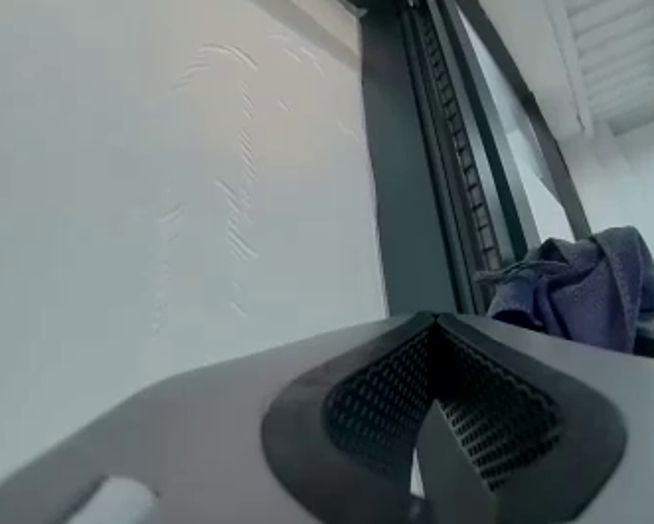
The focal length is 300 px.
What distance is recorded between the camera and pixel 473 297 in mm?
177

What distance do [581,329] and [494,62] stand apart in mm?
1664

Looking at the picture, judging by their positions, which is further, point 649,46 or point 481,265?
point 649,46

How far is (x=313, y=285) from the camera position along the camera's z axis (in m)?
0.18

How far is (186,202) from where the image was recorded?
0.473 ft

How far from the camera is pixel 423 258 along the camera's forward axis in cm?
20.0

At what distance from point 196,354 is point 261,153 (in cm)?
11.1

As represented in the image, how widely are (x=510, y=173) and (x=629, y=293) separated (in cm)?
13.8

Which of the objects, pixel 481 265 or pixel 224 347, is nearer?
pixel 224 347

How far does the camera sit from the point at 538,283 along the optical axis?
128 mm

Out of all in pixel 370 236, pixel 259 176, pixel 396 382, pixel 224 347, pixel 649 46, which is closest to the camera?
pixel 396 382

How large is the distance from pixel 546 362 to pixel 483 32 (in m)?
1.55

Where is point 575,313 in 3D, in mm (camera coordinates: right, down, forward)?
(113, 32, 113)

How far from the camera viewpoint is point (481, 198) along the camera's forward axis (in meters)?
0.18

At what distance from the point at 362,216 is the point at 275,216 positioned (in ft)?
0.24

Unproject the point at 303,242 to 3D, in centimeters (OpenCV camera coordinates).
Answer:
(-1.4, -1.1, 18.5)

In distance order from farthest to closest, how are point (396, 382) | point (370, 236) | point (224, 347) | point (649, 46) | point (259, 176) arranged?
1. point (649, 46)
2. point (370, 236)
3. point (259, 176)
4. point (224, 347)
5. point (396, 382)

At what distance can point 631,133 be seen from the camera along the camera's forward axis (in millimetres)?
1844

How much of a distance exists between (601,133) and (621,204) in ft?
2.73

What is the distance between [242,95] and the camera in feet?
0.56

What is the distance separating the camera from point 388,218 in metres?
0.22

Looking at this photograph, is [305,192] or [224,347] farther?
[305,192]

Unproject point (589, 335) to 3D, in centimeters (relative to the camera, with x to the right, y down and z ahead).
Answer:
(11.6, 4.3, 10.7)
